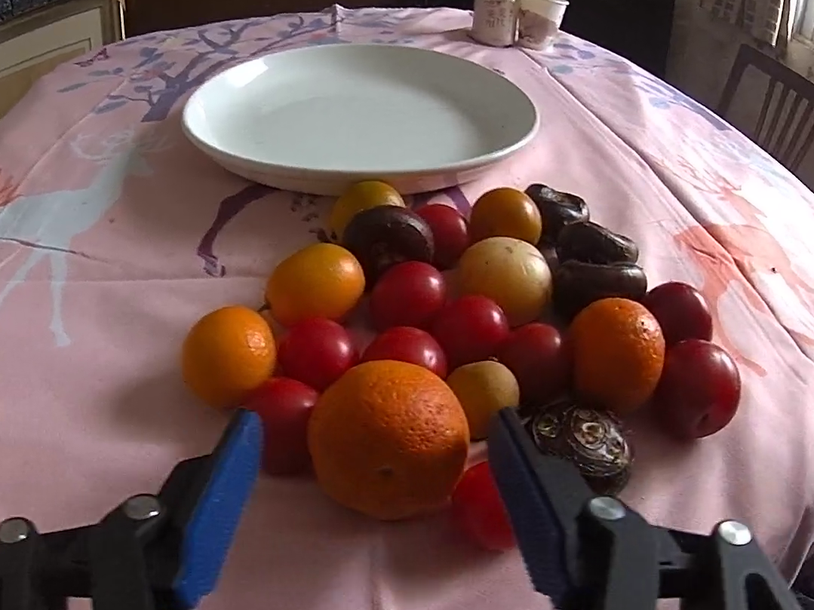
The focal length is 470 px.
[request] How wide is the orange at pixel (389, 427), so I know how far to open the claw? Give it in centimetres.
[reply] roughly 4.4 centimeters
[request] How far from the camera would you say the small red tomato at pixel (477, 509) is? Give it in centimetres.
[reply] roughly 11.9 centimeters
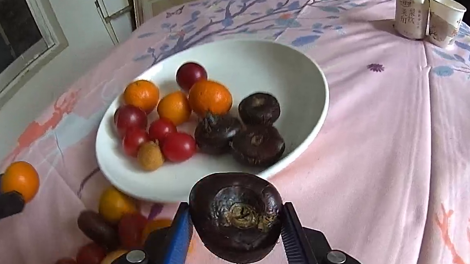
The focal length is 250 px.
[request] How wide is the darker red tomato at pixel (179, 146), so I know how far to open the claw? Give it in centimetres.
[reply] roughly 3.3 centimeters
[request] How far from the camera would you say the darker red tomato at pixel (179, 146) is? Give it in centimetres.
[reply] roughly 22.6 centimeters
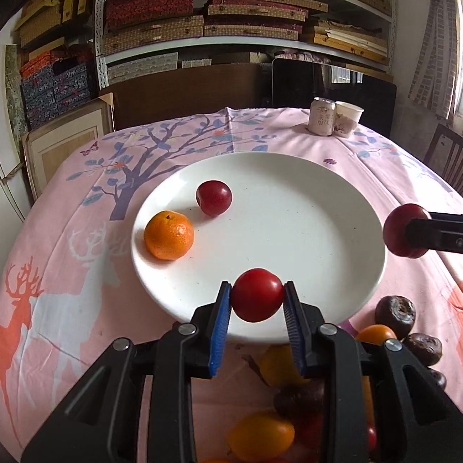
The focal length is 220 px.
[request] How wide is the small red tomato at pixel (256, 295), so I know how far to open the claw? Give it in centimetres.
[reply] roughly 2.8 centimeters
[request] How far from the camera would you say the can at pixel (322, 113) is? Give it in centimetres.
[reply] roughly 44.7 centimeters
